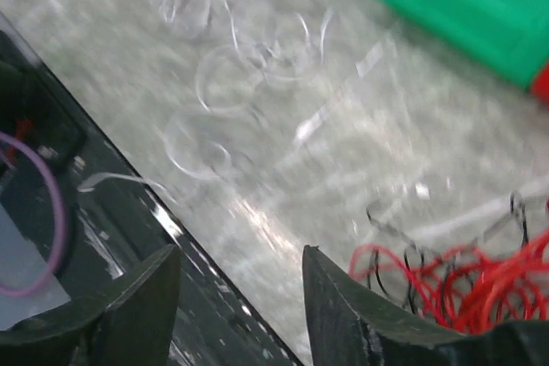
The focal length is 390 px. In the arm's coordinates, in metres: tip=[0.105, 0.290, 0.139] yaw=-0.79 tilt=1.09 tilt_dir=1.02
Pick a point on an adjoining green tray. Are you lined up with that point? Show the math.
Adjoining green tray: at (501, 14)
Spot straight below the gripper: (324, 261)
Error right in the picture ≈ 0.106 m
Error up in the picture ≈ 0.121 m
Picture right, in the arm's axes = (cos(yaw), sin(yaw)) = (cos(-0.79), sin(-0.79)) = (0.704, -0.710)
Picture up, in the arm's axes = (-sin(yaw), cos(yaw)) = (0.710, 0.704)
Move = error right × picture right + error up × picture up = 0.106 × (0.704, -0.710) + 0.121 × (0.710, 0.704) = (0.161, 0.010) m
New position = tip + move = (0.105, 0.290) + (0.161, 0.010) = (0.266, 0.300) m
Distance to move = √(0.161² + 0.010²) = 0.161 m
Lined up (within 0.02 m)? 0.161 ≥ 0.02, so no
